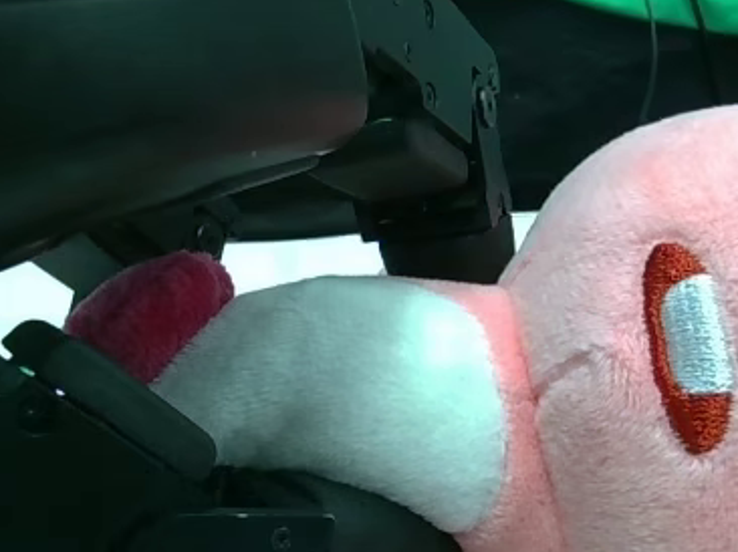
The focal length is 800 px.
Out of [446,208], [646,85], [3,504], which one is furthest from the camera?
[646,85]

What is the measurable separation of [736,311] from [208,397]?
63 millimetres

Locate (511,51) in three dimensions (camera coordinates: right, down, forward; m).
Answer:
(0.130, -0.204, 0.746)

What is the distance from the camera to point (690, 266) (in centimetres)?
9.1

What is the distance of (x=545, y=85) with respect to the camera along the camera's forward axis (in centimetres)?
75.6

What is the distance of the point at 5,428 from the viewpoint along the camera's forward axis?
0.076 m

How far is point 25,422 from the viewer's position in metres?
0.078

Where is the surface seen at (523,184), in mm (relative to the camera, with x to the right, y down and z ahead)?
(153, -90, 801)

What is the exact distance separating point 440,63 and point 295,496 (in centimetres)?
7.3

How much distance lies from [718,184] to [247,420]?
6.4cm

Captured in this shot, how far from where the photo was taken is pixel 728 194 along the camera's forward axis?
0.093 m

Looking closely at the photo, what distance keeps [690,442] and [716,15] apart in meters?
0.755

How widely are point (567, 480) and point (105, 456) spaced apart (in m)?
0.054

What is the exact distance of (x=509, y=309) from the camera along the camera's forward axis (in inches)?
4.20

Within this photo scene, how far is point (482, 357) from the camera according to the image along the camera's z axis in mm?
102

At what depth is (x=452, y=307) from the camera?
0.107m

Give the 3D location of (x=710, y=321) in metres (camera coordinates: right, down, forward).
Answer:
(0.038, 0.005, 0.088)

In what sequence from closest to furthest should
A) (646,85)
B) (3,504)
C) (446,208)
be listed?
(3,504) < (446,208) < (646,85)

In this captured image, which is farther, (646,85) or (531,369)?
(646,85)

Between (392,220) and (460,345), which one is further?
(392,220)

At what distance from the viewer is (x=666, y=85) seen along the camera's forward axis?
2.503 feet

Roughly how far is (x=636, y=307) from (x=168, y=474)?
56 mm

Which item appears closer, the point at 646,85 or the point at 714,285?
the point at 714,285
